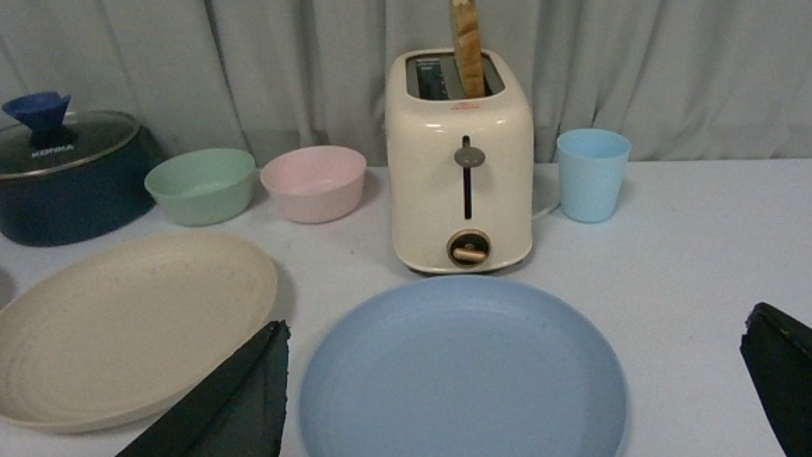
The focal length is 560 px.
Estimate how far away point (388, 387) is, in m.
0.404
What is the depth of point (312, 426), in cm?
36.4
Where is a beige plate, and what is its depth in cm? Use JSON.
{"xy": [126, 325], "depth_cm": 46.6}
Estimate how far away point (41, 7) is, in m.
0.596
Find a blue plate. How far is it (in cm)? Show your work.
Pixel: (462, 398)
Edge pixels: (298, 402), (627, 402)
Span in the image = 627 − 298 = 329 px
Physical span ≈ 22.1 cm
Distance from the camera = focal length × physical span ÷ span in the image = 560 × 22.1 ÷ 329 = 37.6 cm
